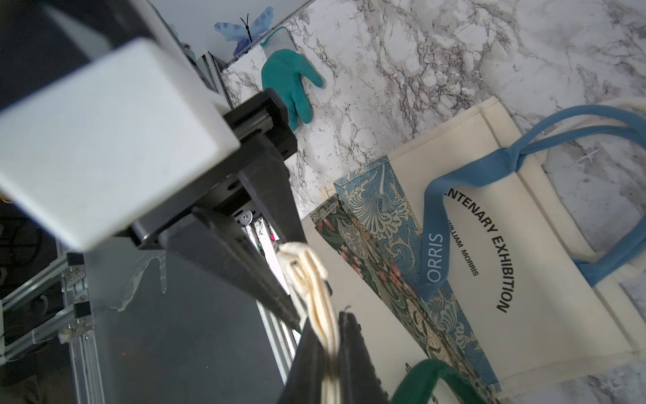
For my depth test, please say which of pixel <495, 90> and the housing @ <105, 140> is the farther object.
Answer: Pixel <495, 90>.
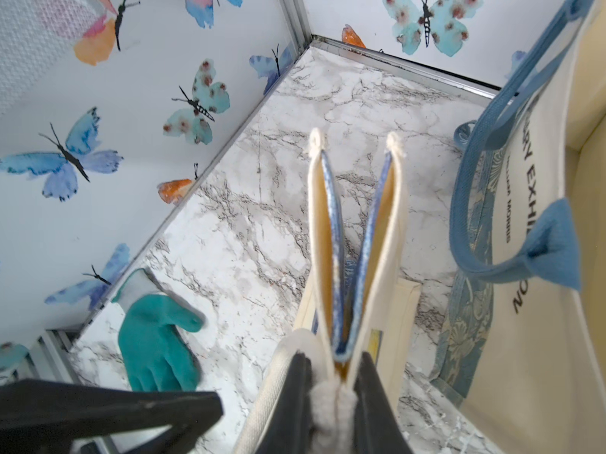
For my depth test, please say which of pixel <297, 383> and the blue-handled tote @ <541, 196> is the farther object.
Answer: The blue-handled tote @ <541, 196>.
